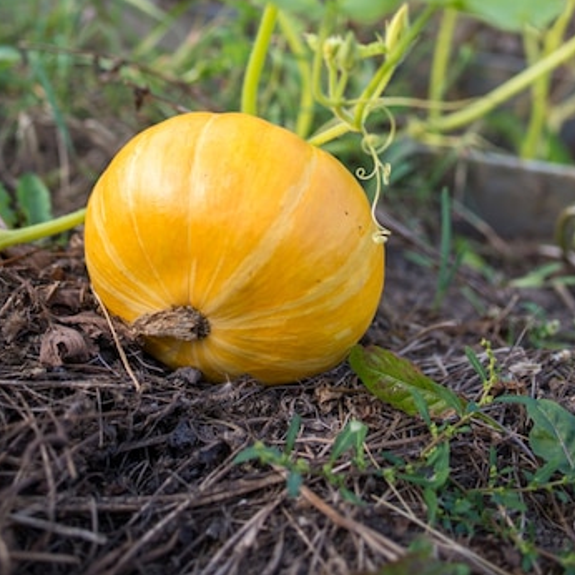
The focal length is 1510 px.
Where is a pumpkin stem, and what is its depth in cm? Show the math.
Pixel: (173, 324)
Endpoints: (132, 324), (208, 324)
Size in pixels = 208 - 132 = 76 px
Actual size ≈ 5.0 cm
Distance from the camera = focal length × actual size / size in pixels = 1510 × 5.0 / 76 = 99.3 cm
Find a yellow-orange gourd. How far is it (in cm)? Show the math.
Pixel: (235, 248)
Endpoints: (98, 181), (371, 314)
Size in pixels = √((371 - 98)² + (314 - 181)²) = 304 px
Actual size ≈ 20.0 cm
Distance from the camera = focal length × actual size / size in pixels = 1510 × 20.0 / 304 = 99.3 cm
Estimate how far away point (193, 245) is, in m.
0.981
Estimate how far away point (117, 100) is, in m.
1.381
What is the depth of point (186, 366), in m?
1.021
